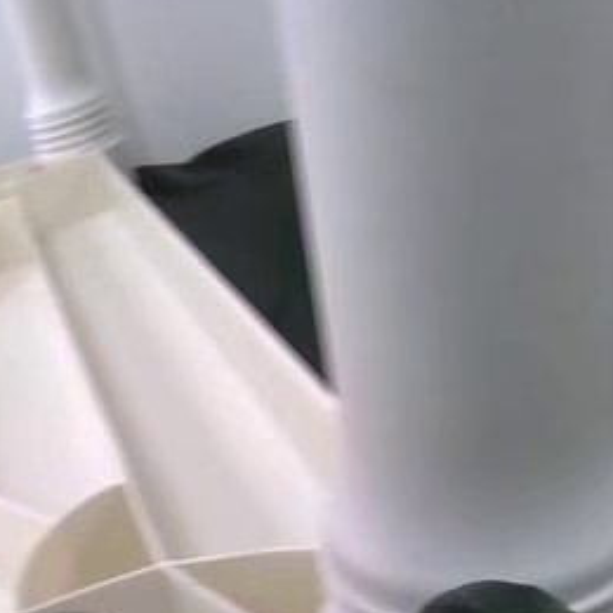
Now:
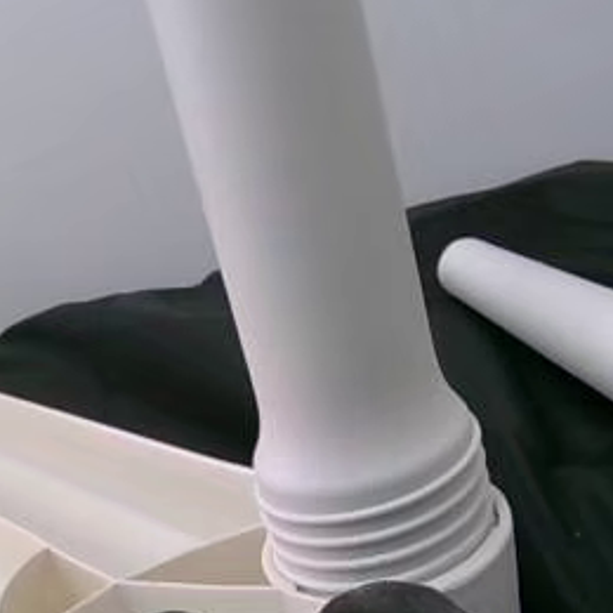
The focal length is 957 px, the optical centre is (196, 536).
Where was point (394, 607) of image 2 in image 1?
on the gripper
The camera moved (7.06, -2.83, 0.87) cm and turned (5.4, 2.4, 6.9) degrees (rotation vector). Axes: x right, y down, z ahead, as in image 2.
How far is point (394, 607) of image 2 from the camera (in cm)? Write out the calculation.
In image 1: it moves with the camera, so can't triangulate
Depth by eye: about 9.1 cm
